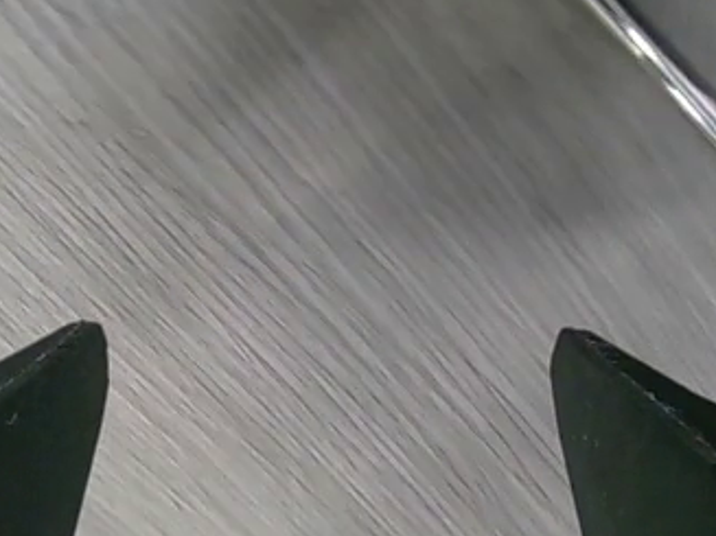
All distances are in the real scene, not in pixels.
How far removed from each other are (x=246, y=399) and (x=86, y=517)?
62 mm

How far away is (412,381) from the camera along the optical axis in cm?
19.5

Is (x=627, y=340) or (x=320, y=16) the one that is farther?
(x=627, y=340)

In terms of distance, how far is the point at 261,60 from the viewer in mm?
158

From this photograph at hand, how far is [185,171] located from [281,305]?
0.036m

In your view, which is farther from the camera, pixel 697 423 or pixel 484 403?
pixel 484 403

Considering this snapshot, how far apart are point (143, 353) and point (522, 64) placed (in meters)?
0.105

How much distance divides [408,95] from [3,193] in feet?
0.284

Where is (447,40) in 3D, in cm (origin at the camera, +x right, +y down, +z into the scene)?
(1.6, -4.1, 15.4)

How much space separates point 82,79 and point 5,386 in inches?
2.94

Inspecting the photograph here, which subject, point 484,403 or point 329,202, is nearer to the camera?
point 329,202

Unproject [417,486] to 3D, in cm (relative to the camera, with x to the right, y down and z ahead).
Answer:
(1.4, 5.3, 21.2)

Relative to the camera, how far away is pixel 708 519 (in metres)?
0.089

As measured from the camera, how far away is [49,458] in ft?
0.396

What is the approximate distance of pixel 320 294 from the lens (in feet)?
0.604

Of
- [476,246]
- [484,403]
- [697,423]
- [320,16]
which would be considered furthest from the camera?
[484,403]

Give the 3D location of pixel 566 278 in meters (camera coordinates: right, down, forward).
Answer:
(0.043, 0.002, 0.178)

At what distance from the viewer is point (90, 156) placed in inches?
6.72

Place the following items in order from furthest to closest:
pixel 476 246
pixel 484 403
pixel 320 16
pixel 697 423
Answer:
pixel 484 403 → pixel 476 246 → pixel 320 16 → pixel 697 423

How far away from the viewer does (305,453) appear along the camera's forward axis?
0.684 ft

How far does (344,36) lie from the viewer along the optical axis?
15.5 cm

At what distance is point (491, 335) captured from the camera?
0.187 metres

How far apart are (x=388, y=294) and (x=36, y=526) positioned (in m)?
0.089
